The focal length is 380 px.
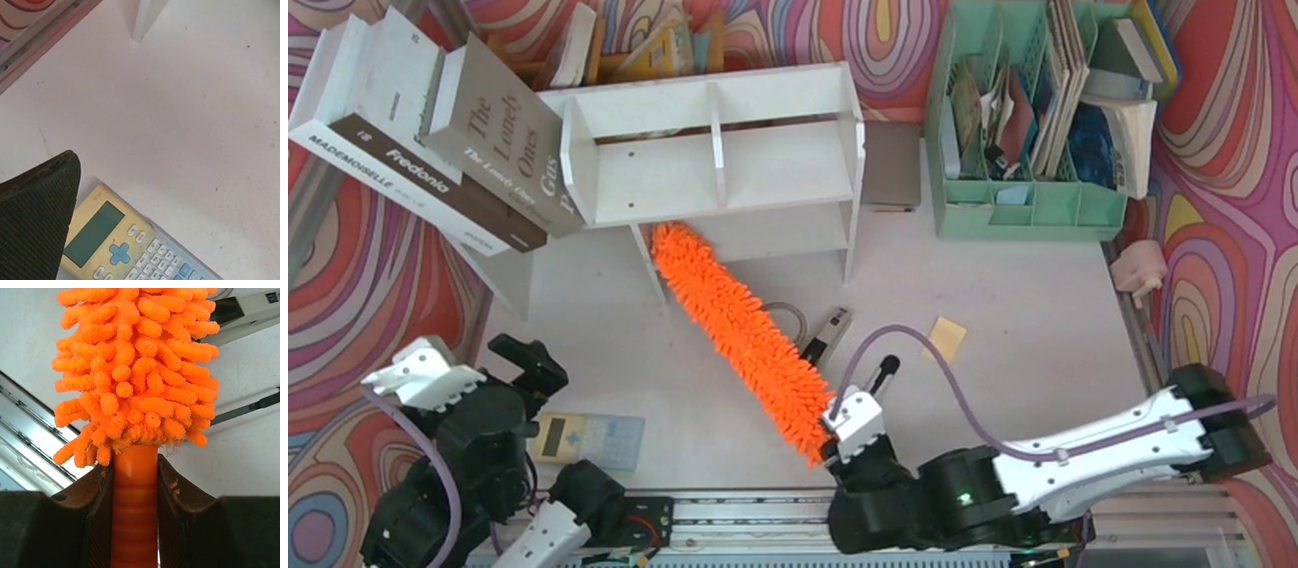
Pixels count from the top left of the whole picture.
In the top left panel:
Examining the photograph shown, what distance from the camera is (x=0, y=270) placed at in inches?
3.91

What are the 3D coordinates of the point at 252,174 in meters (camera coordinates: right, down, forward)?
(0.128, 0.039, 0.420)

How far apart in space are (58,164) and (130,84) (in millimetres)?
309

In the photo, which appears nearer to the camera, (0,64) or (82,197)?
(82,197)

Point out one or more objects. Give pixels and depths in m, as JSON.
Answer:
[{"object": "calculator", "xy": [140, 266], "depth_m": 0.355}]

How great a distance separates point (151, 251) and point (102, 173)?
93mm

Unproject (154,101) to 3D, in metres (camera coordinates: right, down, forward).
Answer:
(0.018, -0.045, 0.432)

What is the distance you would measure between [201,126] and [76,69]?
15.3 cm

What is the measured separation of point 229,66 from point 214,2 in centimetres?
10.0

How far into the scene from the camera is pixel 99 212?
0.37 m

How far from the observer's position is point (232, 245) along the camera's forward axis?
1.282 feet

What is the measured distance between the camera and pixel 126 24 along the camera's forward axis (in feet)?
1.51

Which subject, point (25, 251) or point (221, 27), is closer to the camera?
point (25, 251)

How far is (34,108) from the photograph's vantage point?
1.339 ft

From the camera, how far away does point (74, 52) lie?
17.19 inches

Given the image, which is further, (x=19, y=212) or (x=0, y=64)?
(x=0, y=64)

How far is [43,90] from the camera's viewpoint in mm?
416

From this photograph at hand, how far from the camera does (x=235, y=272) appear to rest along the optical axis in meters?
0.38
